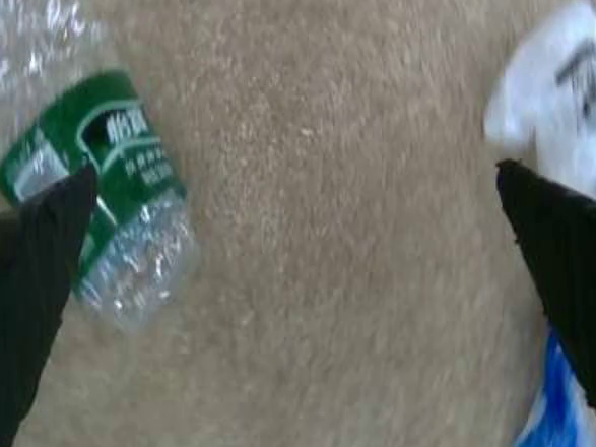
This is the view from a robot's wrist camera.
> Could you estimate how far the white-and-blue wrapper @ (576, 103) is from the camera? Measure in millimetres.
295 millimetres
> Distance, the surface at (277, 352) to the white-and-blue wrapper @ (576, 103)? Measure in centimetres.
20.4 centimetres
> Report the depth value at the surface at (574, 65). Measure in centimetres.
29.5 centimetres
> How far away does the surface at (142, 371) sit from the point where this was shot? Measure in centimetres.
24.5 centimetres
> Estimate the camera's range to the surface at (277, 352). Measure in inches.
10.3 inches
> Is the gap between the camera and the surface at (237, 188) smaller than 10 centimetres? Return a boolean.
false
